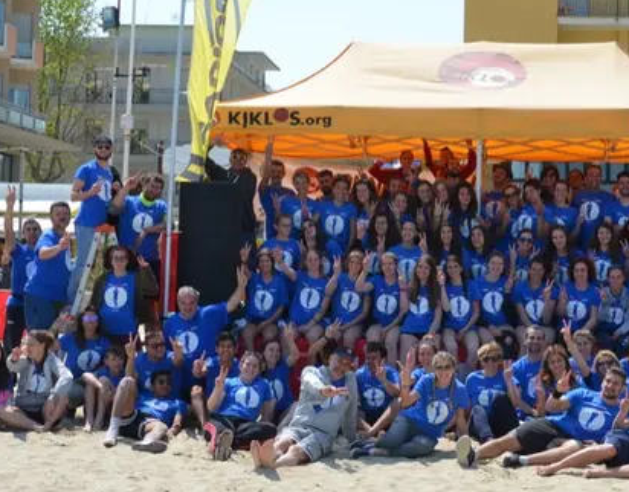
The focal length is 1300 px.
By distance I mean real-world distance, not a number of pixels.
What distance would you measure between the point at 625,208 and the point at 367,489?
4.42 meters

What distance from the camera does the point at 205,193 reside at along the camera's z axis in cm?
1124

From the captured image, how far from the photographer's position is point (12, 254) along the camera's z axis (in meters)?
11.3

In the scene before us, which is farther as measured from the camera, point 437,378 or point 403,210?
point 403,210

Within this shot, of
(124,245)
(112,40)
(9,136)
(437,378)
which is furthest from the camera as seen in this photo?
(112,40)

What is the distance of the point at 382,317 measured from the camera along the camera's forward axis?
10.7m

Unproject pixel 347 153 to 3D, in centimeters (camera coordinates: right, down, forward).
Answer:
(37, -105, 1473)

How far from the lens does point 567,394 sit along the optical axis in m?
9.43

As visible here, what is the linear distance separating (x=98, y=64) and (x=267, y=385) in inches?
1937

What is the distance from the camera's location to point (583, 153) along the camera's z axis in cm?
1428

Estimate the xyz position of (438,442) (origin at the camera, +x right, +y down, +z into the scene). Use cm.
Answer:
(95, 149, 991)

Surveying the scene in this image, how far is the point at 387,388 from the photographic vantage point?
9.79 m

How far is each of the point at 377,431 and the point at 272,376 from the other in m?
0.98

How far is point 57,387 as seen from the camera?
33.4 ft

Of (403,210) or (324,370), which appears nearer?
(324,370)

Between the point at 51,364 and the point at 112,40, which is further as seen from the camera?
the point at 112,40

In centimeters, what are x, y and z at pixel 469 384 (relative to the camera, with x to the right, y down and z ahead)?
(119, 106, 994)

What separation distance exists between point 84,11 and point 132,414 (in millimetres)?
44225

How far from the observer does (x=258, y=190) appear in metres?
12.1

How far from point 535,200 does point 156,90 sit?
49223 mm

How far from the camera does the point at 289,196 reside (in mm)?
12038

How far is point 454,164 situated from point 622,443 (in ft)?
16.9

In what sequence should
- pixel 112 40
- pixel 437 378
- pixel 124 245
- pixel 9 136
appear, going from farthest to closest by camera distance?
pixel 112 40, pixel 9 136, pixel 124 245, pixel 437 378
